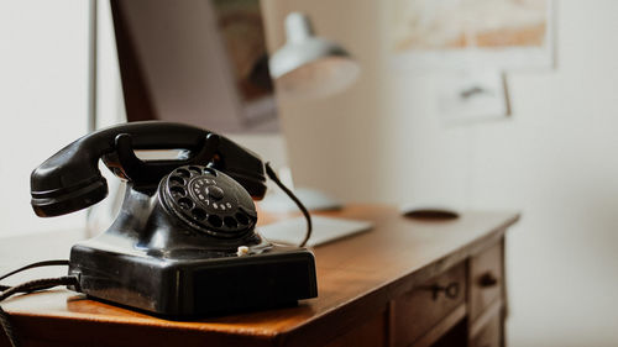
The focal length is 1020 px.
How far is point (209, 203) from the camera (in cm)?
96.6
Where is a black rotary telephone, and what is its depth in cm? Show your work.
Pixel: (172, 222)
Opposite edges: (43, 163), (315, 292)
Span in pixels = √((315 - 43)² + (292 - 163)²) = 301 px
Physical span ≈ 28.4 cm
Distance = focal length · physical span / span in pixels = 1020 · 28.4 / 301 = 96.2 cm
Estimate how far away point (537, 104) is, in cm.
224.5
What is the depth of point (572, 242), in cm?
221.6
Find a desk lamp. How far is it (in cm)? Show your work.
Pixel: (308, 82)
Opposite edges: (305, 205), (308, 17)
Span in pixels = √((308 - 305)² + (205 - 17)²) = 188 px
Physical span ≈ 35.7 cm
Distance = focal length · physical span / span in pixels = 1020 · 35.7 / 188 = 193.7 cm
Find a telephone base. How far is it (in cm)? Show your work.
Pixel: (195, 280)
Opposite edges: (69, 273), (317, 285)
Span in pixels = √((317 - 69)² + (285 - 273)²) = 248 px
Physical span ≈ 22.5 cm
Distance = focal length · physical span / span in pixels = 1020 · 22.5 / 248 = 92.5 cm
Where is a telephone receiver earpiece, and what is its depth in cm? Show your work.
Pixel: (118, 153)
Opposite edges: (31, 178), (253, 153)
Span in pixels = √((253 - 31)² + (178 - 153)²) = 223 px
Physical span ≈ 21.9 cm
Distance = focal length · physical span / span in pixels = 1020 · 21.9 / 223 = 100.2 cm
